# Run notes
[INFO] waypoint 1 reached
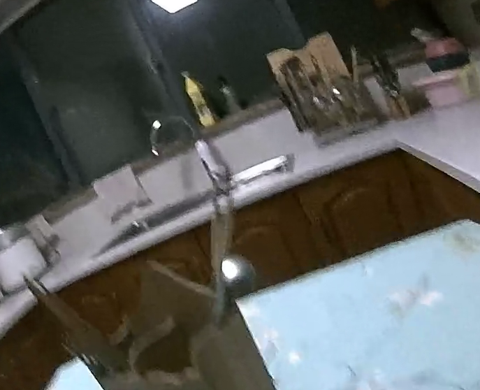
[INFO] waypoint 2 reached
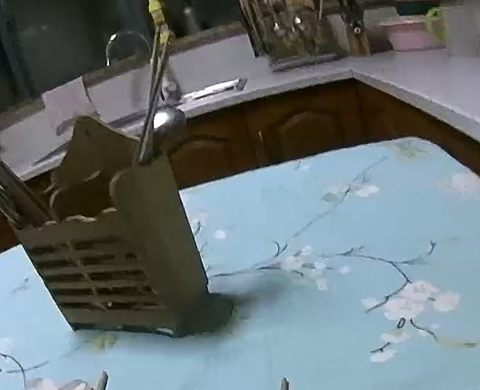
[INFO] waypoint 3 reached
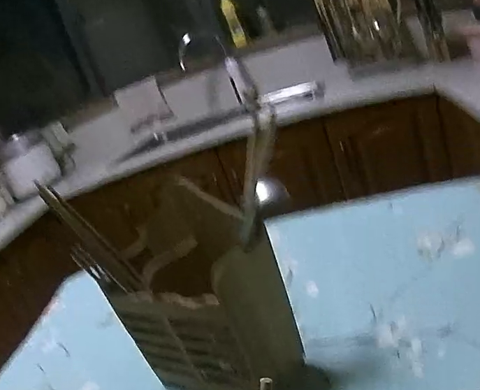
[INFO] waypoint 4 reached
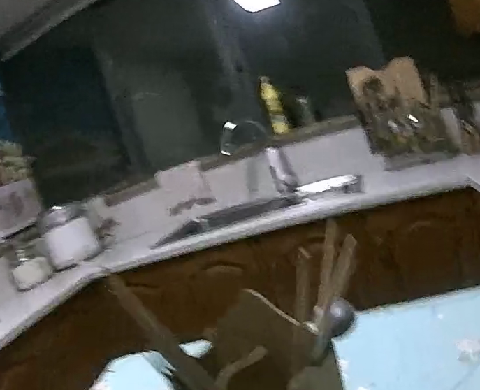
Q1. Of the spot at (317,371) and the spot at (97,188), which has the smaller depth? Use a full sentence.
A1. Of the spot at (317,371) and the spot at (97,188), the one in front from the camera's view is the spot at (317,371).

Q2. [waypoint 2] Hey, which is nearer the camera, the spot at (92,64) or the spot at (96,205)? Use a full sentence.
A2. Between the spot at (92,64) and the spot at (96,205), the one closer to the camera is the spot at (96,205).

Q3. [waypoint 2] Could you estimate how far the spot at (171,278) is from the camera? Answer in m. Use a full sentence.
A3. The spot at (171,278) is at a depth of 0.34m.

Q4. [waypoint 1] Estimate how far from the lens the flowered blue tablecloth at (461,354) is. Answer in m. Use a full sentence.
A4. The flowered blue tablecloth at (461,354) appears at a camera distance of 0.34m.

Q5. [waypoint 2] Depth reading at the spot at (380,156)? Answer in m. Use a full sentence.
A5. The spot at (380,156) is at a depth of 0.59m.

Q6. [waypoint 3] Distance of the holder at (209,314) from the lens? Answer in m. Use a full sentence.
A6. The distance from the camera to the holder at (209,314) comes out to 0.30m.

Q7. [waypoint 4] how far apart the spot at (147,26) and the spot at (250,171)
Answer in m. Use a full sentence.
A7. The Euclidean distance from the spot at (147,26) to the spot at (250,171) measures 1.00m.

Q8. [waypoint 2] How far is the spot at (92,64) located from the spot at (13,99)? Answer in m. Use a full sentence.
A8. Taking depth into account, the spot at (92,64) and the spot at (13,99) are 0.49m apart.

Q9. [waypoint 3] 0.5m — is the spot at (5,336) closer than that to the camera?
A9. No

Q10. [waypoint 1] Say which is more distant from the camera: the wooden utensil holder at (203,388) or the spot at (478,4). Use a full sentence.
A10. When the wooden utensil holder at (203,388) and the spot at (478,4) are compared by camera distance, the farther is the spot at (478,4).

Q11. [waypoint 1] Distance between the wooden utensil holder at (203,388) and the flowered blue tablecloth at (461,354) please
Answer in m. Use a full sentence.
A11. Measured point to point, the wooden utensil holder at (203,388) and the flowered blue tablecloth at (461,354) are 0.24m apart.

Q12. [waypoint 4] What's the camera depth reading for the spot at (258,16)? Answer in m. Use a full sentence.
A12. Relative to the camera, the spot at (258,16) sits at a depth of 2.00m.

